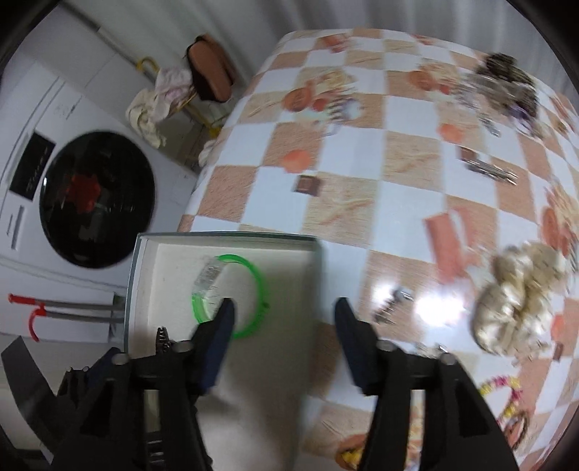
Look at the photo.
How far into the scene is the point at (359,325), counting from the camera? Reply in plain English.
The point at (359,325) sits 91 mm from the camera.
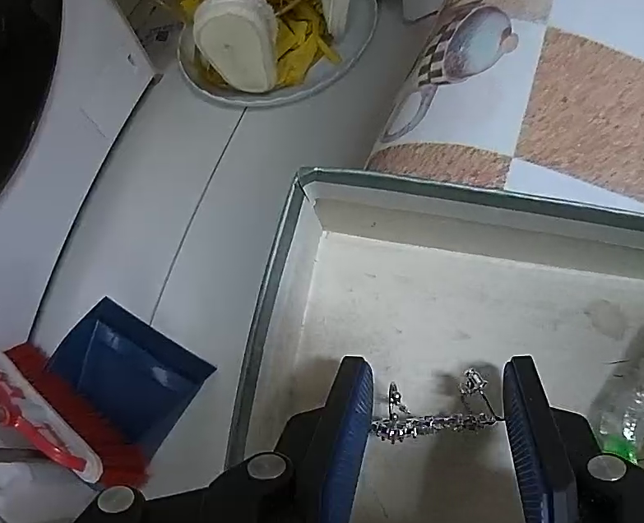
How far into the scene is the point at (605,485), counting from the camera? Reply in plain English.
The point at (605,485) sits 67 mm from the camera.
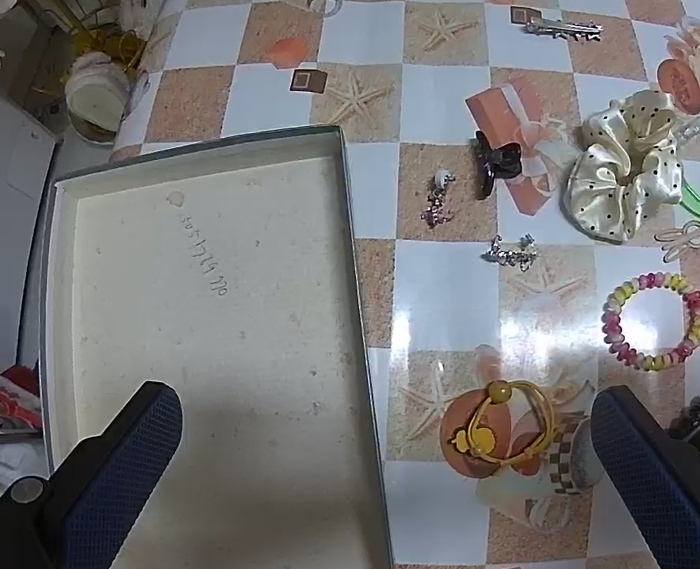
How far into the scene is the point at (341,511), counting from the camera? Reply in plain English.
The point at (341,511) sits 265 mm from the camera.
